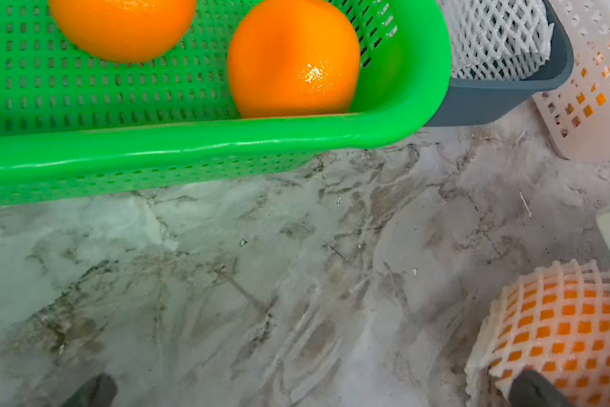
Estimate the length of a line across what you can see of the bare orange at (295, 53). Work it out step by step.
Actual size ≈ 6.9 cm
Opposite edges: (228, 57), (360, 51)
Size in the image = sqrt((360 - 228)^2 + (57 - 51)^2) = 132 px
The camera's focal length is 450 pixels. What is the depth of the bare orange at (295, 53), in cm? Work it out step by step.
Distance from the camera = focal length * actual size / size in the image = 450 * 6.9 / 132 = 23.5 cm
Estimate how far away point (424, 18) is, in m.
0.21
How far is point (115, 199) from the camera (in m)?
0.23
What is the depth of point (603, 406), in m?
0.20
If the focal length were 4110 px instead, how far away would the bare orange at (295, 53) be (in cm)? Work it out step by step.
Distance from the camera = focal length * actual size / size in the image = 4110 * 6.9 / 132 = 214.8 cm
